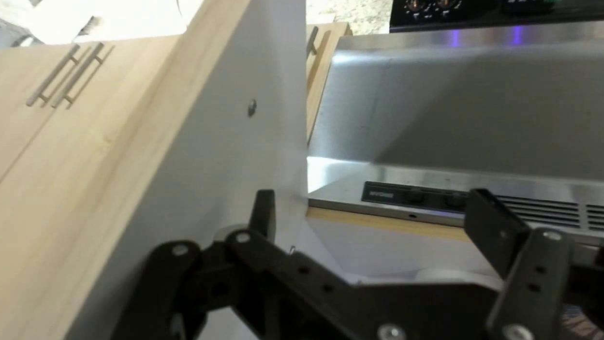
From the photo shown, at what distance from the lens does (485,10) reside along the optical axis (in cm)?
91.5

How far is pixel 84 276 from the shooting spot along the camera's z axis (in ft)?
0.299

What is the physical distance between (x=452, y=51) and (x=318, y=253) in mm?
301

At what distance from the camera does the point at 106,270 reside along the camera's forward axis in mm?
93

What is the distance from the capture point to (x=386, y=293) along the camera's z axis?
8.9 centimetres

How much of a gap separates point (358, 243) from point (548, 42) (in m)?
0.307

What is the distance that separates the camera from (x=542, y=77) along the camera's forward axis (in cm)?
35.5

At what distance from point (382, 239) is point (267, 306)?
0.377m

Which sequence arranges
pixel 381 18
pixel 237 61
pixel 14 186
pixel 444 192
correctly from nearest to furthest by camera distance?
pixel 237 61 → pixel 444 192 → pixel 14 186 → pixel 381 18

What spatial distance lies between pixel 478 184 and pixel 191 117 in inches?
15.96

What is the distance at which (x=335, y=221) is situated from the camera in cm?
46.0

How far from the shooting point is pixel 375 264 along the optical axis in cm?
50.7

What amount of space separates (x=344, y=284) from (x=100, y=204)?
0.071m

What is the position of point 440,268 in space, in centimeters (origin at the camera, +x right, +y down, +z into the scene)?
(17.9, 12.7, 45.6)

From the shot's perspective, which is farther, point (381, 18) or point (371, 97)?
point (381, 18)

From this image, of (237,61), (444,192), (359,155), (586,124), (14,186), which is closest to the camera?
(237,61)

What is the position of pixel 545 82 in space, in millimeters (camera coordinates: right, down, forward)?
(246, -89, 356)

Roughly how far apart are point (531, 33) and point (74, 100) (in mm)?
923

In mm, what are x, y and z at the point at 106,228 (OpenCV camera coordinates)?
(-53, 16, 98)

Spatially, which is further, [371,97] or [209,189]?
[371,97]

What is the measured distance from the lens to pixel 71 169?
710 millimetres

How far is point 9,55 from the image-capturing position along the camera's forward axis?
1150mm

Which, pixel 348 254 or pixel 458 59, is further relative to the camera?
pixel 348 254
